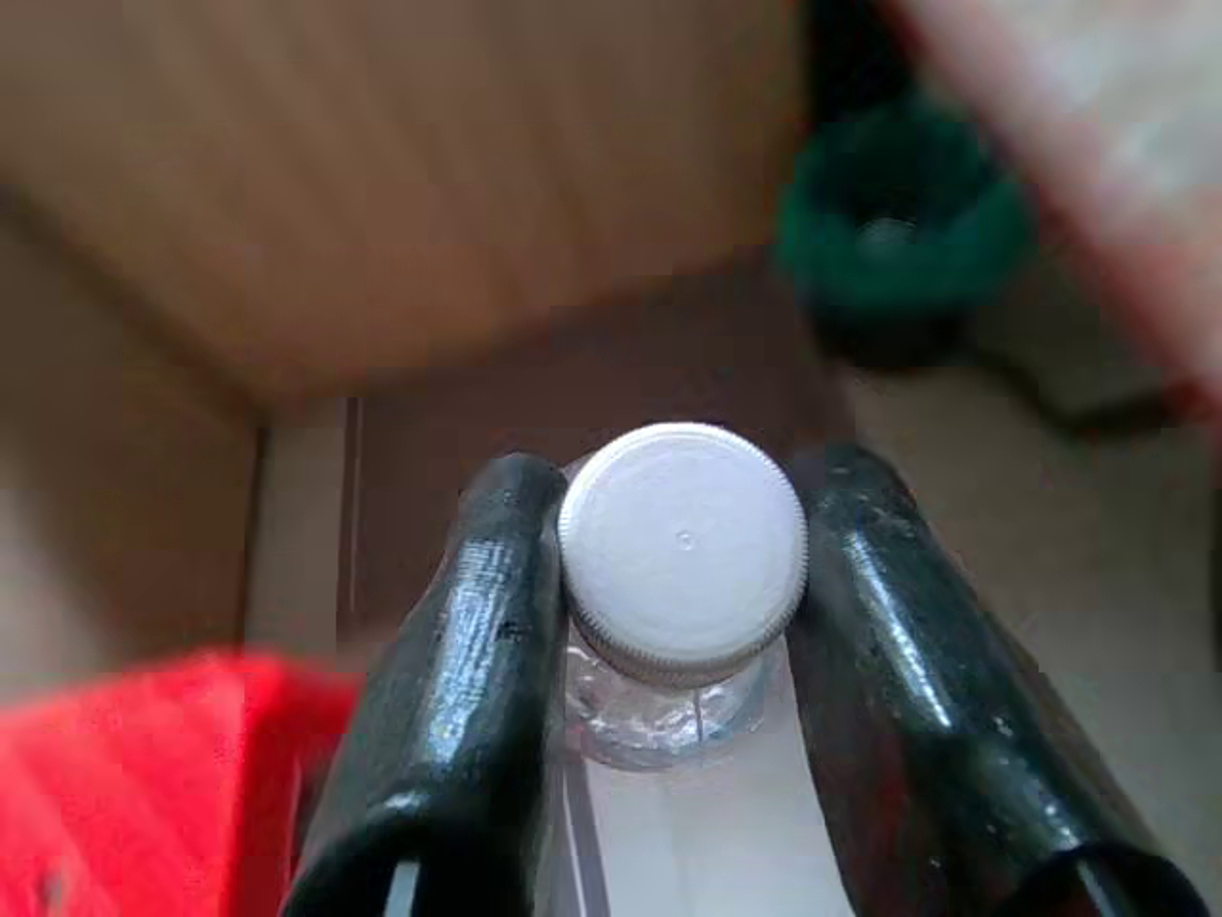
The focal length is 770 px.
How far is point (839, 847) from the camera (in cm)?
7.6
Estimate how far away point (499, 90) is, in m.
0.947
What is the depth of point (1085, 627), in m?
0.851
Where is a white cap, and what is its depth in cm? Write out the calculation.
Position in the image: (680, 520)
Endpoints: (682, 423), (682, 684)
Size in the image = 684 − 423 = 261 px
True size ≈ 2.9 cm
Depth = focal length × true size ÷ size in the image = 770 × 2.9 ÷ 261 = 8.6 cm
